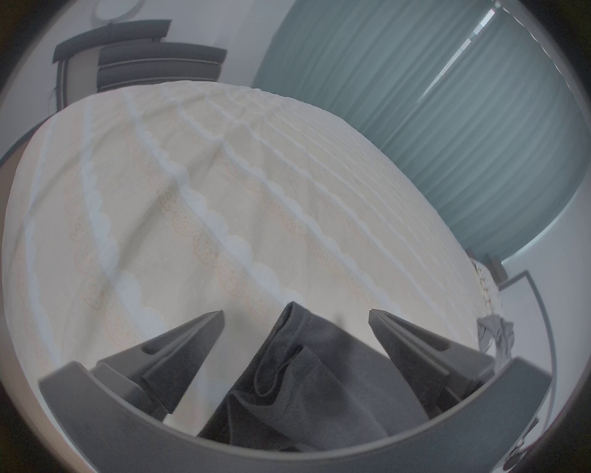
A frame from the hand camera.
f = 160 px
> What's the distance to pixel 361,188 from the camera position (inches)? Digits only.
11.6
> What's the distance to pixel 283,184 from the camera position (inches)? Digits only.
7.1
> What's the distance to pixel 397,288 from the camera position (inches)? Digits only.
7.2
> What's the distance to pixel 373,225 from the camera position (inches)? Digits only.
9.3
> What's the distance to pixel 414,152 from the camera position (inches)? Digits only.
40.1
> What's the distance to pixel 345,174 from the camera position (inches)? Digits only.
11.7
